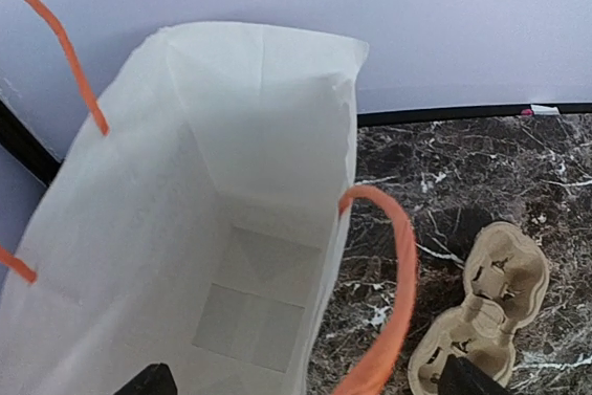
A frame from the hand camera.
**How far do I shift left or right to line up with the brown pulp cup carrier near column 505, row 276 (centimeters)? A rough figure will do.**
right by 24

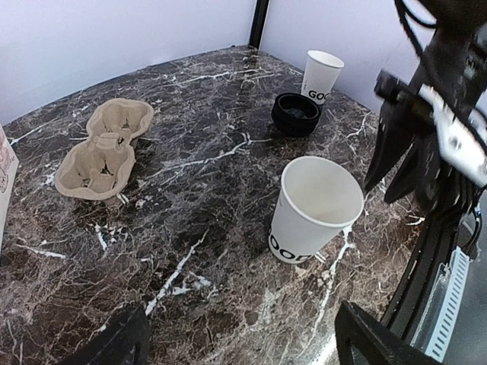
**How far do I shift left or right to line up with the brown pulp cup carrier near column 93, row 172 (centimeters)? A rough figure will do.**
left by 21

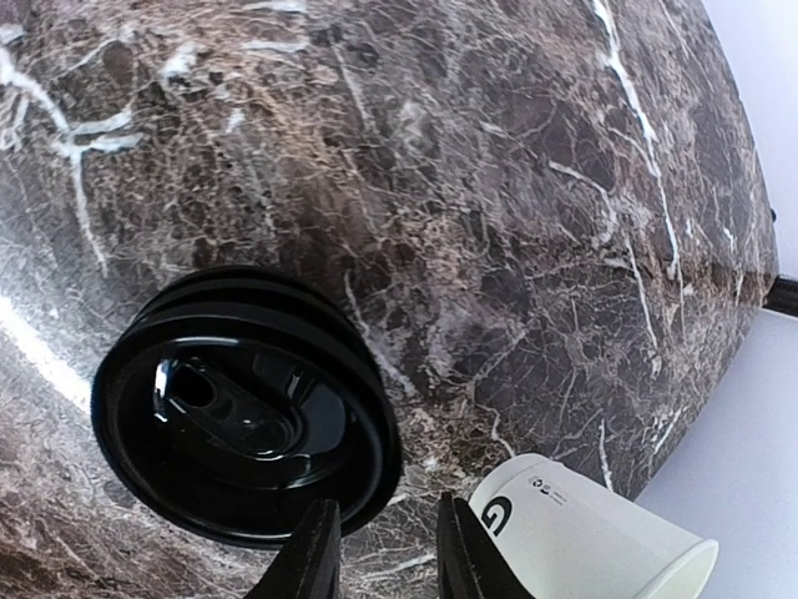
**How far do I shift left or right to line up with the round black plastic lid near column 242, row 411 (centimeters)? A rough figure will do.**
left by 4

